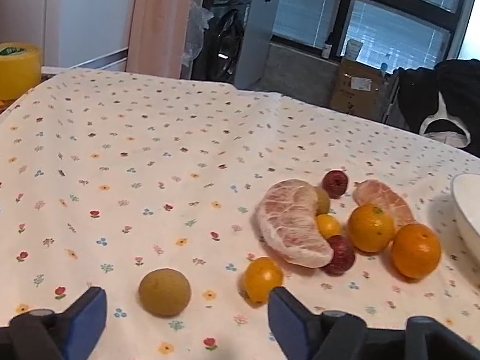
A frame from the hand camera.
In this photo, which way should my eyes move to go from the small green fruit located at x=164, y=291 to the yellow tape roll, right or left?
left
Tapping the small green fruit located at x=164, y=291 on its left side as the camera sees it: will that move the small green fruit located at x=164, y=291 away from the yellow tape roll?
yes
